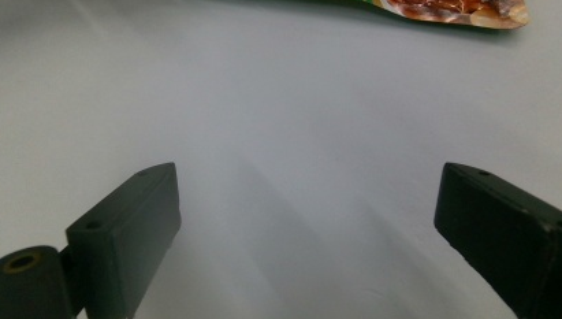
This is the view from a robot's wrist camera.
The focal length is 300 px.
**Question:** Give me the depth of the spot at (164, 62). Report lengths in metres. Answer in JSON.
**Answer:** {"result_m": 0.182}

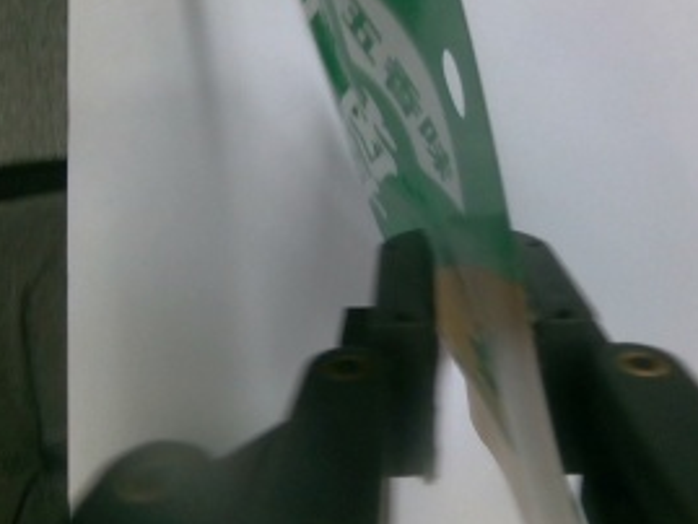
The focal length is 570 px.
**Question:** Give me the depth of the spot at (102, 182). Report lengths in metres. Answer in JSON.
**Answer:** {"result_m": 0.311}

